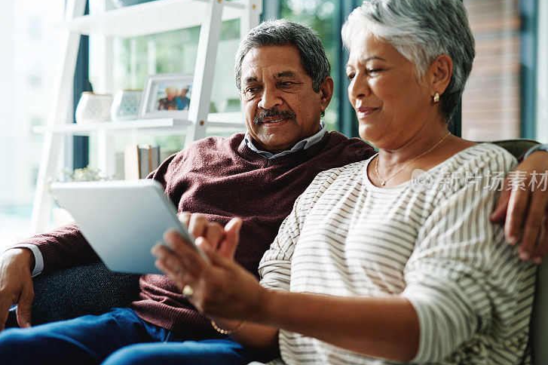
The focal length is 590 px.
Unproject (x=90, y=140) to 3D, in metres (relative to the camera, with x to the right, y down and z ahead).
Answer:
(-1.02, -0.23, 3.27)

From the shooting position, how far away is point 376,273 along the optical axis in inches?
42.0

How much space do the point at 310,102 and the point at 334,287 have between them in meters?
0.65

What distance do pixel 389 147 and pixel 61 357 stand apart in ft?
2.62

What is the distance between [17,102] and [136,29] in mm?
951

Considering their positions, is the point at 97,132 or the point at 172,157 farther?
the point at 97,132

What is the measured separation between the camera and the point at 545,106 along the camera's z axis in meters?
5.01

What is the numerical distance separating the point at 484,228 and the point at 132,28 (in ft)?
6.70

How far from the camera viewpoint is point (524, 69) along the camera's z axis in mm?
5065

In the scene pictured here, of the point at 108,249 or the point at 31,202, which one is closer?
the point at 108,249

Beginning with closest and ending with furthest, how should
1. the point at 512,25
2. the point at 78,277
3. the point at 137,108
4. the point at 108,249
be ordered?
the point at 108,249 → the point at 78,277 → the point at 137,108 → the point at 512,25

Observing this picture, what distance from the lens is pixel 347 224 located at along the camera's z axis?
1186 millimetres

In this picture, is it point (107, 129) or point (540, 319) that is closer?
point (540, 319)

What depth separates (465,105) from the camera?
204 inches

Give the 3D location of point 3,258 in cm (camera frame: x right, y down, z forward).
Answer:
(-67, 19, 146)

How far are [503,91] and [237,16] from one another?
3.44 m

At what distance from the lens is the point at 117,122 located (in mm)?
2363

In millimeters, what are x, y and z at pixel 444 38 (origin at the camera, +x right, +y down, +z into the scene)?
(330, -278, 1133)

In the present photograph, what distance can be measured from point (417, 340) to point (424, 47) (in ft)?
1.81

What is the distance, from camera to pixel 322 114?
5.60 feet

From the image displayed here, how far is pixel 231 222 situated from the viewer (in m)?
1.02

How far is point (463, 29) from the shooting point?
1161mm

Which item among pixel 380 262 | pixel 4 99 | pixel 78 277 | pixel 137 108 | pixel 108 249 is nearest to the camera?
pixel 380 262
